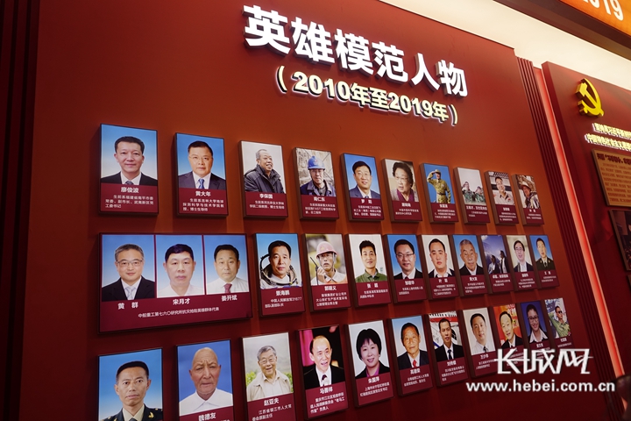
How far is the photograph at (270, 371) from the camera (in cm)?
285.6
